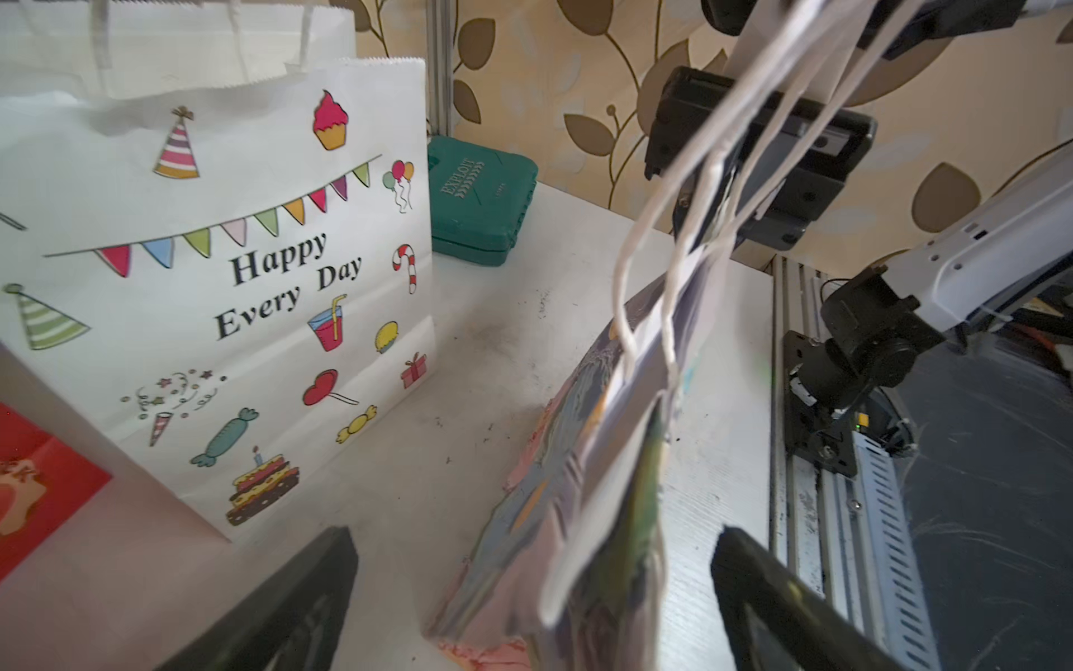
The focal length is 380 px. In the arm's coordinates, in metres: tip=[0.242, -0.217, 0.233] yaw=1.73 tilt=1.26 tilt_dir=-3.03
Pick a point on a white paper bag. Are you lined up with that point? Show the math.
White paper bag: pixel (218, 243)
Going straight down, the gripper lands at: (486, 667)
Gap right in the image ≈ -0.152 m
Gap up in the image ≈ 0.124 m
Image right, in the arm's axes = (cos(yaw), sin(yaw)) = (cos(1.73), sin(1.73)) = (-0.159, 0.987)
Image up, in the arm's axes = (-sin(yaw), cos(yaw)) = (-0.987, -0.159)
Move = gap right * image right + gap up * image up = -0.152 * (-0.159, 0.987) + 0.124 * (-0.987, -0.159) = (-0.098, -0.170) m
New position = tip + move = (0.242, -0.217) + (-0.098, -0.170) = (0.144, -0.387) m
Length of the move = sqrt((-0.098)^2 + (-0.170)^2) = 0.196 m
Lined up (within 0.02 m)? 0.196 >= 0.02, so no
